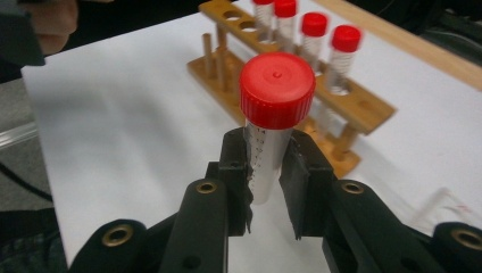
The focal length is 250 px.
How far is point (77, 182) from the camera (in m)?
0.24
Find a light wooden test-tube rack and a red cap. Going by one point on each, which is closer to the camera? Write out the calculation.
Light wooden test-tube rack: pixel (374, 113), depth ≈ 18.8 cm
Red cap: pixel (276, 77), depth ≈ 6.6 cm
Comparison: 6.6 < 18.8
Closer to the camera: red cap
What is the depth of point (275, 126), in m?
0.07
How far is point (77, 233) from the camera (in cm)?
21.4
